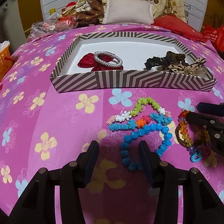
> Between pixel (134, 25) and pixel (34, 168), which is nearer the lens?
pixel (34, 168)
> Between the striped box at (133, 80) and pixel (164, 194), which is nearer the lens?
pixel (164, 194)
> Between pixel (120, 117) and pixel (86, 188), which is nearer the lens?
pixel (86, 188)
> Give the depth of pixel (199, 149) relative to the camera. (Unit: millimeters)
106
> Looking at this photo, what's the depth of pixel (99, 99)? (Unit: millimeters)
162
